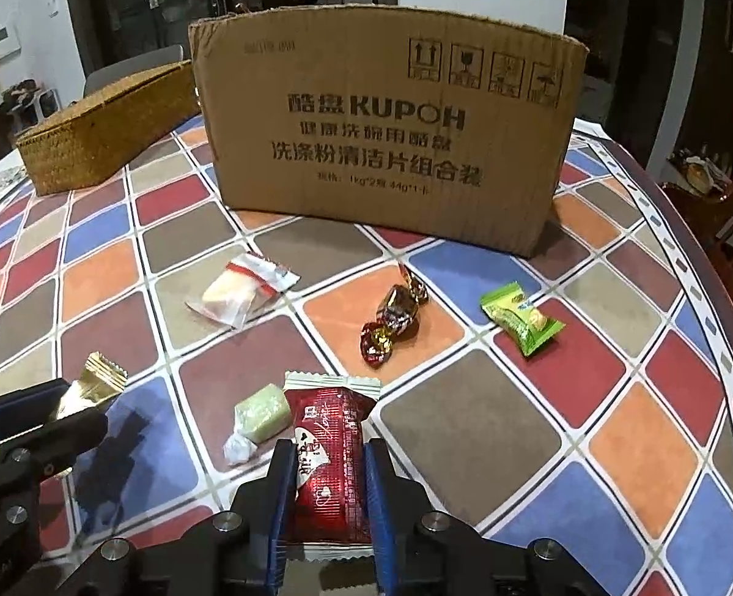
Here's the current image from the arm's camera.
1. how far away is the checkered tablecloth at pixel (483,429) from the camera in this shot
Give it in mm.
It's about 159 millimeters away.
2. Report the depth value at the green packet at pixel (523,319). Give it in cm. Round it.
It's 19 centimeters away.
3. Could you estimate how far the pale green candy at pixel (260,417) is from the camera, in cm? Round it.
I'd say 15 centimeters.
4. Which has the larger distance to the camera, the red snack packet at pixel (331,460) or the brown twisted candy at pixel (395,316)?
The more distant is the brown twisted candy.
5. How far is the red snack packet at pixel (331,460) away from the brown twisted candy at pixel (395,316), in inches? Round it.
I'd say 4 inches.
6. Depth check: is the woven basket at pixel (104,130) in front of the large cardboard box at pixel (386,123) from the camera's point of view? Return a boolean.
False
